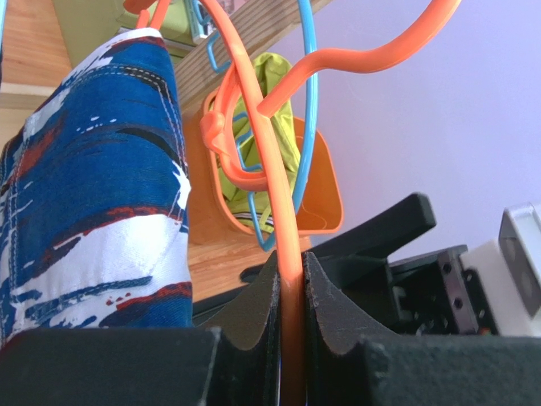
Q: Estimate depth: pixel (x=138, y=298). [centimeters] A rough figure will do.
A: 17 centimeters
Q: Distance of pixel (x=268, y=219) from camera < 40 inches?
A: yep
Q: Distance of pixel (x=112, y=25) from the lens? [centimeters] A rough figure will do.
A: 59 centimeters
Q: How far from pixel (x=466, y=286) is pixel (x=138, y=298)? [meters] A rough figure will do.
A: 0.17 meters
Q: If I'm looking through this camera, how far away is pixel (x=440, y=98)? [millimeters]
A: 831 millimeters
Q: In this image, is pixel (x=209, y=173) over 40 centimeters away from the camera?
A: yep
